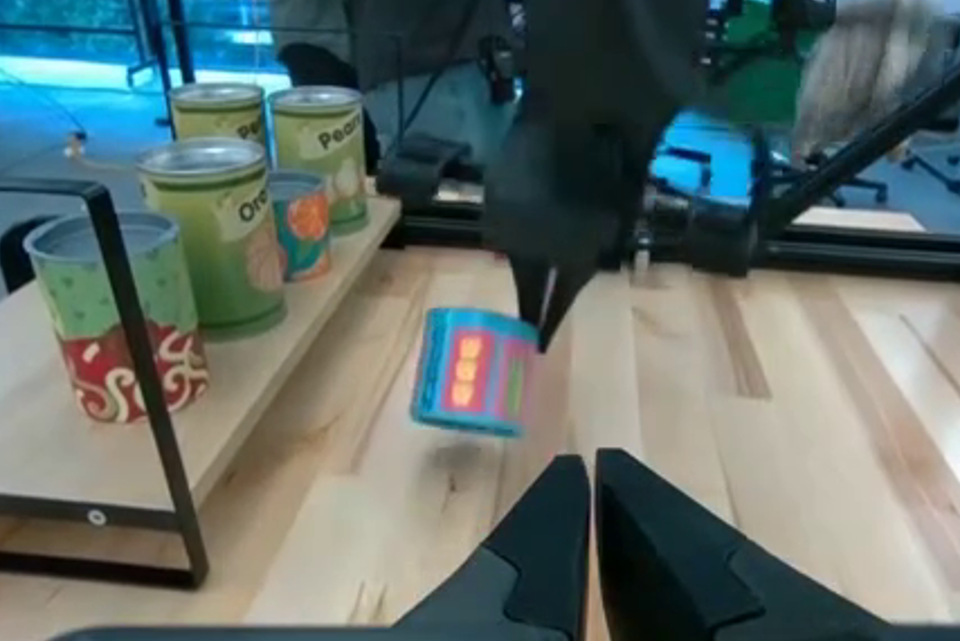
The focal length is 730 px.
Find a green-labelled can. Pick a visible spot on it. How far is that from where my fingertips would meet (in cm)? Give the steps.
Where the fingertips would meet: pixel (587, 483), depth ≈ 11.0 cm
Green-labelled can: pixel (221, 111), depth ≈ 48.6 cm
Ahead = object depth − fingertip depth = 48.6 − 11.0 = 37.6 cm
Right of the fingertips ≈ -21.0 cm
Down from the fingertips ≈ -18.3 cm
Straight-line distance = √(ahead² + right² + down²) = √(37.6² + (-21.0)² + (-18.3)²) = 46.8 cm
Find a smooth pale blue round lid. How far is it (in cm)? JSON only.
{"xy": [66, 239], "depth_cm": 32.2}
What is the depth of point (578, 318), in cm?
56.0
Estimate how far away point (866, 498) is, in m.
0.396
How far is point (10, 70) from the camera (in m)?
3.603
